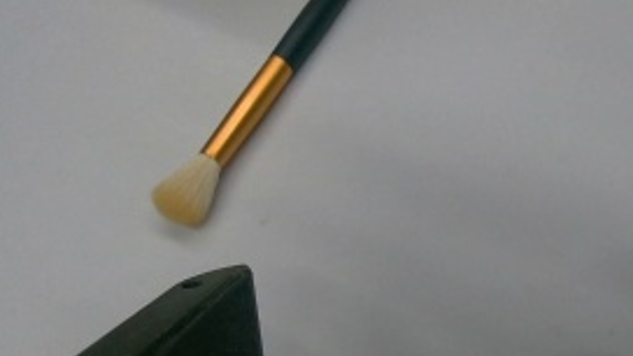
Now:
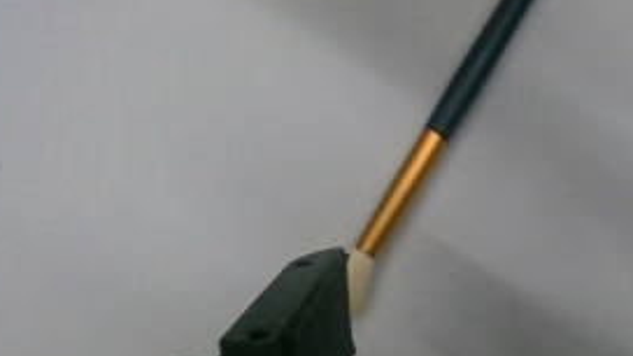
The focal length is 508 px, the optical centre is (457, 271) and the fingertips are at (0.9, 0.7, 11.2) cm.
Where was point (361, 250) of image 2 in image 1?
[206, 153]
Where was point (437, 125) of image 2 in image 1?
[282, 50]
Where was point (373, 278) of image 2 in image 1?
[219, 182]
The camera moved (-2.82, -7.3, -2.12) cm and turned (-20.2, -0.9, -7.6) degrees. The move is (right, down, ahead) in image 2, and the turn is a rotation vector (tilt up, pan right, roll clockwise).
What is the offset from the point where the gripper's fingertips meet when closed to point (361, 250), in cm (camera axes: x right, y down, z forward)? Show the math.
Same point in image 1: (206, 153)
Lens distortion: small
Corrected for the turn = (206, 153) rotated by (20.2, 0.9, 7.6) degrees = (206, -100)
Shift in y = -100 - 250 = -350 px
Pixels from centre = -100 - 271 = -371 px
Depth = (focal length * move down - pixels from centre * move ahead) / shift = (508 * (-7.3) - (-371) * (-2.12)) / (-350) = (-3708.4 - 786.52) / (-350) = -4494.92 / (-350) = 12.8 cm
Right of the camera = (x - centre x) * depth / focal length = (361 - 457) * 12.8 / 508 = -2.4 cm
Down from the camera = (y - centre y) * depth / focal length = (250 - 271) * 12.8 / 508 = -0.5 cm
Offset = (right, down, depth) - fingertips = (-2.4, -0.5, 12.8) - (0.9, 0.7, 11.2) = (-3.3, -1.2, 1.6) cm
Is that point where the fingertips would close? no
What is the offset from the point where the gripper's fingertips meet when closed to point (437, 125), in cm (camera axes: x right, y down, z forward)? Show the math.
Same point in image 1: (282, 50)
Lens distortion: small
Corrected for the turn = (282, 50) rotated by (20.2, 0.9, 7.6) degrees = (297, -242)
Shift in y = -242 - 125 = -367 px
Pixels from centre = -242 - 271 = -513 px
Depth = (focal length * move down - pixels from centre * move ahead) / shift = (508 * (-7.3) - (-513) * (-2.12)) / (-367) = (-3708.4 - 1087.56) / (-367) = -4795.96 / (-367) = 13.1 cm
Right of the camera = (x - centre x) * depth / focal length = (437 - 457) * 13.1 / 508 = -0.5 cm
Down from the camera = (y - centre y) * depth / focal length = (125 - 271) * 13.1 / 508 = -3.8 cm
Offset = (right, down, depth) - fingertips = (-0.5, -3.8, 13.1) - (0.9, 0.7, 11.2) = (-1.4, -4.5, 1.9) cm
Is that point where the fingertips would close? no
